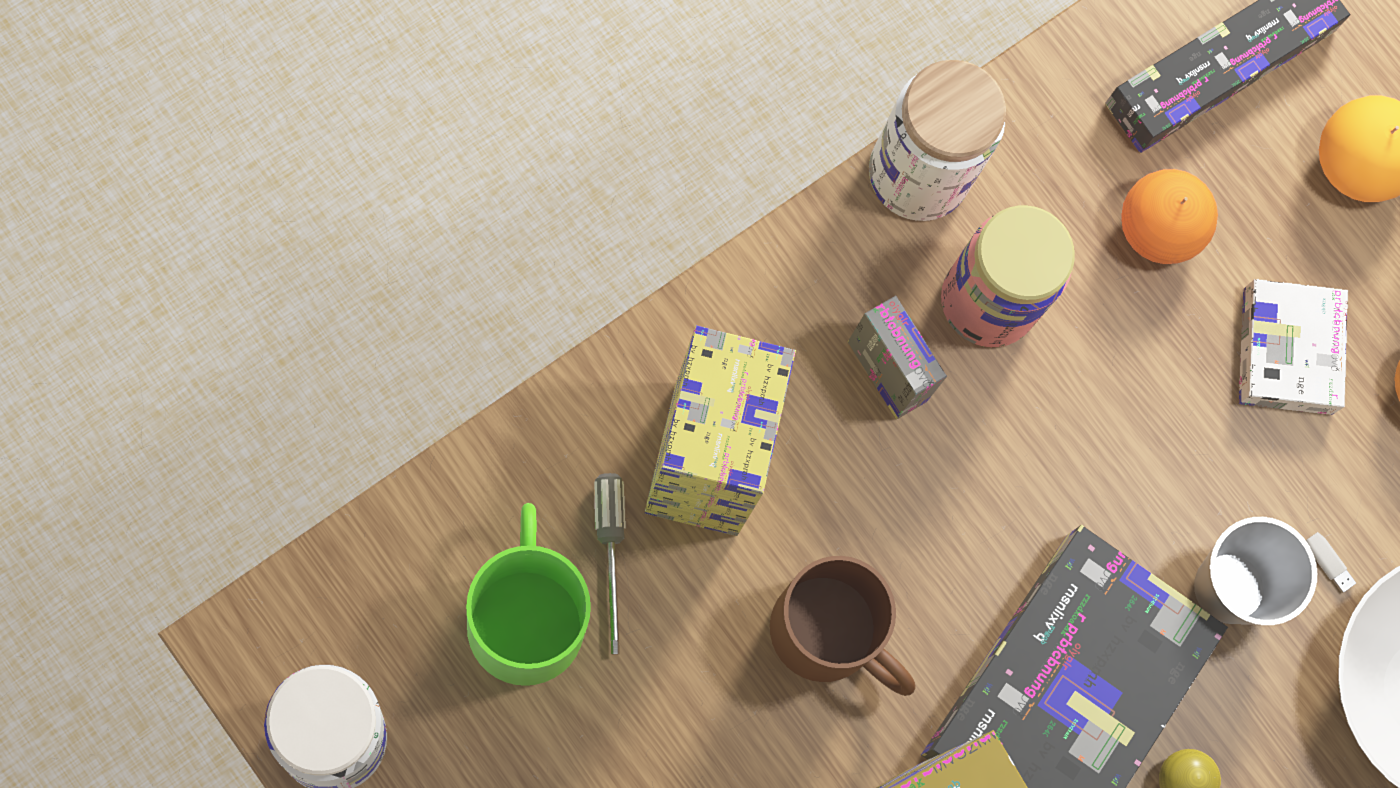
camera to the box near (720, 431) longer than camera to the spot at (1394, 17)? (yes/no)
no
Please compare the spot at (514, 54) and the spot at (885, 167) and say which is nearer to the camera.
The spot at (885, 167) is closest.
What is the distance between the camera and the plug near (1330, 562)?
Estimated at 1.72 meters.
What's the depth to the jar near (1008, 276)?
Close to 1.63 meters.
Give the 3D distance separating the plug near (1330, 562) and the jar near (1008, 276).
Around 0.33 meters, point to point.
